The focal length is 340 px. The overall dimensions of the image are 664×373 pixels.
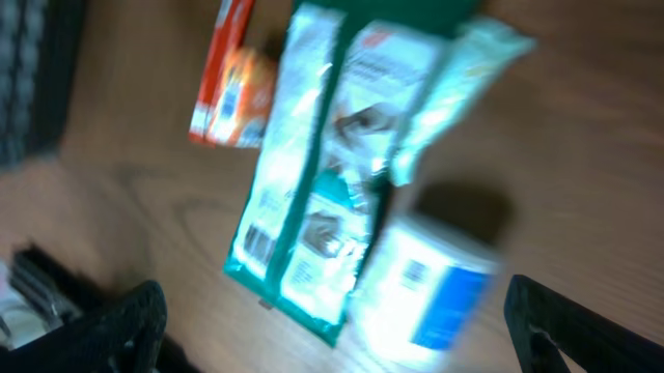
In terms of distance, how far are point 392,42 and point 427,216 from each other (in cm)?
13.5

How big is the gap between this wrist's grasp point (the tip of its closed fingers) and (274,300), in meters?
0.239

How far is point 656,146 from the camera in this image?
0.216 metres

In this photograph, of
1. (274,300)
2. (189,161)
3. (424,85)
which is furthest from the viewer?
(189,161)

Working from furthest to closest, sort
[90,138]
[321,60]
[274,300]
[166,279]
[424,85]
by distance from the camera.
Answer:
[90,138] → [166,279] → [274,300] → [321,60] → [424,85]

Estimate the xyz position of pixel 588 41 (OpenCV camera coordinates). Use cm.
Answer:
(17.4, -9.6, 22.3)

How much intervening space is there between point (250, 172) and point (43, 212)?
1.155 feet

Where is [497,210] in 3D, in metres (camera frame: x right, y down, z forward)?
(0.127, 0.020, 0.253)

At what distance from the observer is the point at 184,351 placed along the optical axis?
38.7cm

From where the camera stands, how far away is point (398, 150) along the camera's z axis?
249 millimetres

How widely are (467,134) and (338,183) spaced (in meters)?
0.105

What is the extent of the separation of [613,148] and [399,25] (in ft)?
0.544

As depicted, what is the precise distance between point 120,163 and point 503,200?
16.09 inches

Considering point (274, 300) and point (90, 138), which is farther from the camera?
point (90, 138)

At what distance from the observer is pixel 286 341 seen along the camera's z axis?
1.093 ft

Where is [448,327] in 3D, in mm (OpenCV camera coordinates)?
(74, 88, 207)

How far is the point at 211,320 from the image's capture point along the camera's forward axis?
368 mm

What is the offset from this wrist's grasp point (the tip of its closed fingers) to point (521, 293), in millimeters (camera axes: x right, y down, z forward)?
(50, -6, -8)

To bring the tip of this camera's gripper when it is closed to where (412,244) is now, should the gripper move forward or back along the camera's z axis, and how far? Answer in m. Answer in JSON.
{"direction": "forward", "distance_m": 0.114}

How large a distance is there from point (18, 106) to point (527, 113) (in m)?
0.510

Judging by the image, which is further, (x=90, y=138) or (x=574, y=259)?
(x=90, y=138)

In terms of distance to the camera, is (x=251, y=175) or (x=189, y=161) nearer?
(x=251, y=175)

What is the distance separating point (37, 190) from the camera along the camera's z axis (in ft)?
1.527

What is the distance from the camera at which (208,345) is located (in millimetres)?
373

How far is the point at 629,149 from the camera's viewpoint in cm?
22.1

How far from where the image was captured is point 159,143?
0.373 m

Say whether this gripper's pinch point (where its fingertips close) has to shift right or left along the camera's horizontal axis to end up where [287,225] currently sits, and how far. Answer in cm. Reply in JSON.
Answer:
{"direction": "left", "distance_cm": 3.6}
